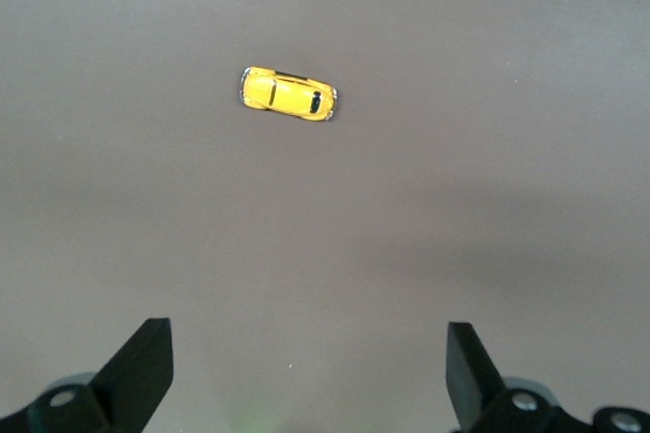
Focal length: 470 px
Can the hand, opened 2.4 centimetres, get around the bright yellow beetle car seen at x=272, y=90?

Nope.

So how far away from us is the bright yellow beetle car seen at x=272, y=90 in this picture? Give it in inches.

It's roughly 20.9 inches from the lens.

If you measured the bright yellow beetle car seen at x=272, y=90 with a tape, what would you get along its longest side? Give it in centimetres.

It's about 11.2 centimetres long.

